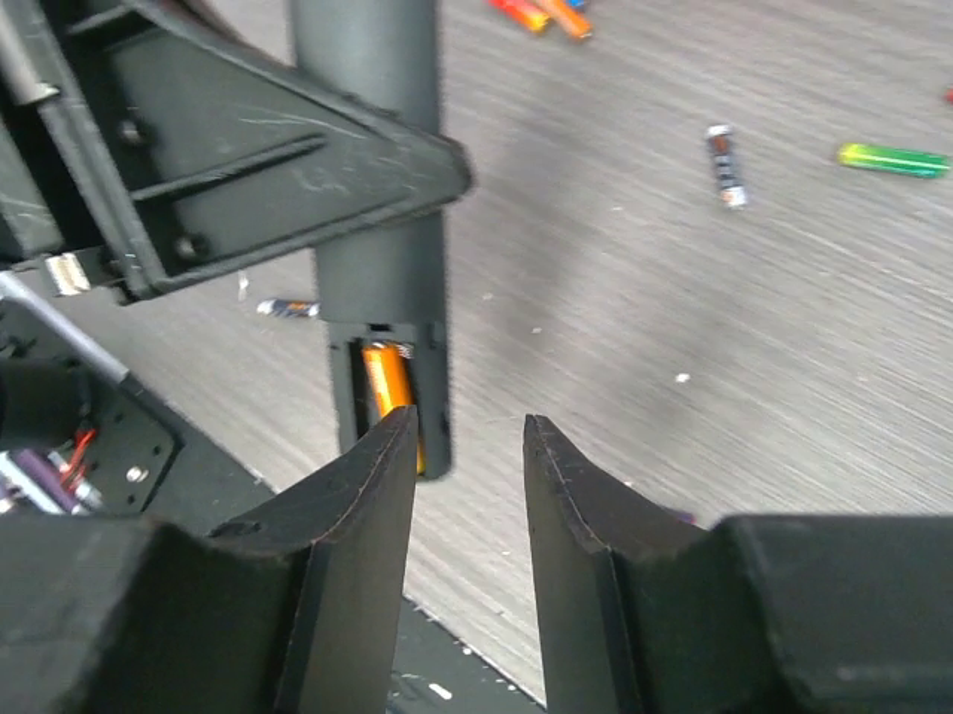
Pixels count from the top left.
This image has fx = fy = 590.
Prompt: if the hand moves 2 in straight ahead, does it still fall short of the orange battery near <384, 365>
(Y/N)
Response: N

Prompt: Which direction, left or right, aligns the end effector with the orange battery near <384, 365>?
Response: Left

